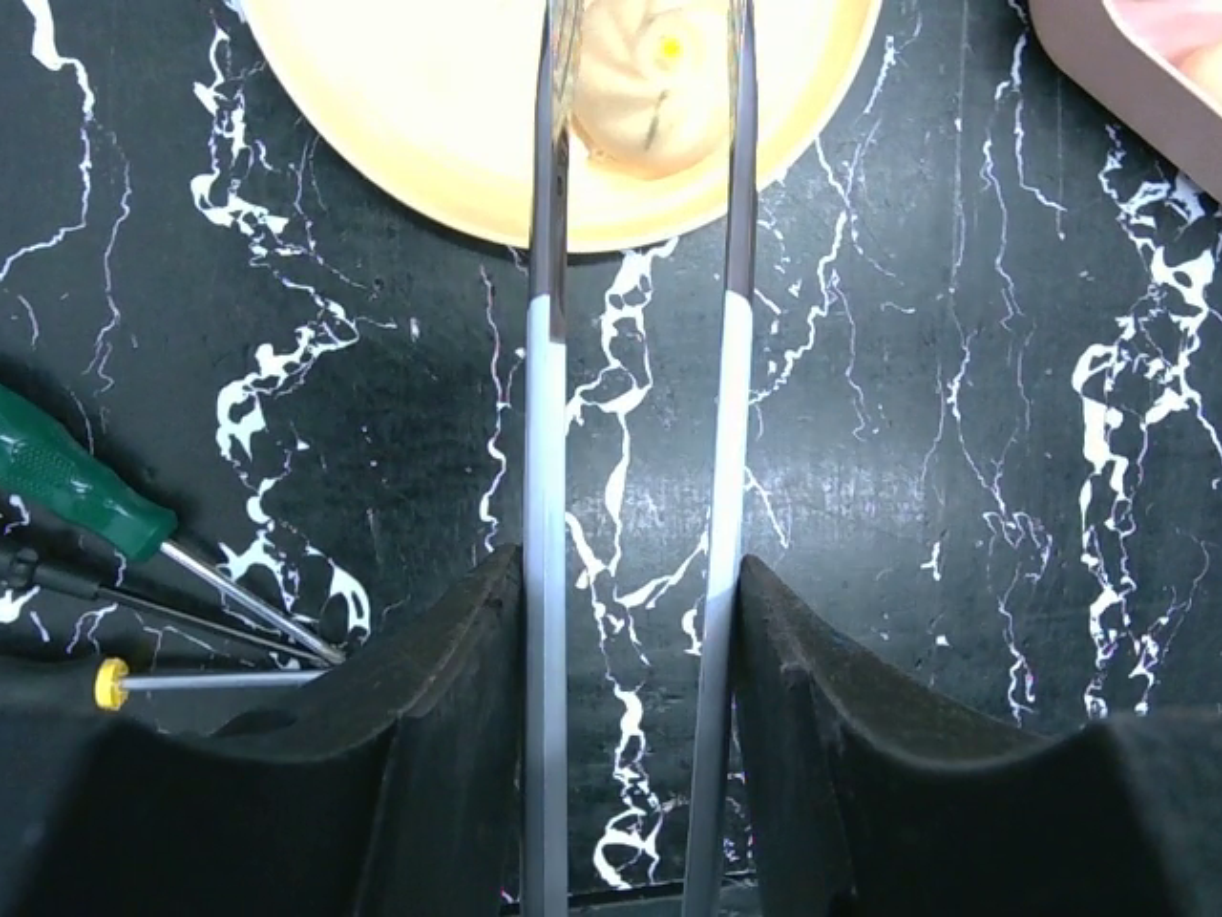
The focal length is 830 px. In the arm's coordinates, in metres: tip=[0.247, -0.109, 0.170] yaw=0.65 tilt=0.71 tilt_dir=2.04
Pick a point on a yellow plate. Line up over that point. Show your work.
Yellow plate: pixel (405, 71)
Spot straight below the gripper: (570, 438)
Offset right in the picture ≈ -0.051 m
Offset up in the picture ≈ 0.121 m
Picture right, in the arm's axes = (cos(yaw), sin(yaw)) = (cos(0.65), sin(0.65)) = (0.796, 0.605)
Picture up, in the arm's axes = (-sin(yaw), cos(yaw)) = (-0.605, 0.796)
Move = offset right · picture right + offset up · picture up = -0.051 · (0.796, 0.605) + 0.121 · (-0.605, 0.796) = (-0.114, 0.065) m
Goal = tip + move = (0.247, -0.109) + (-0.114, 0.065) = (0.133, -0.044) m
Distance to move = √((-0.114)² + 0.065²) = 0.131 m
Already lined up (within 0.02 m)? 0.131 ≥ 0.02, so no
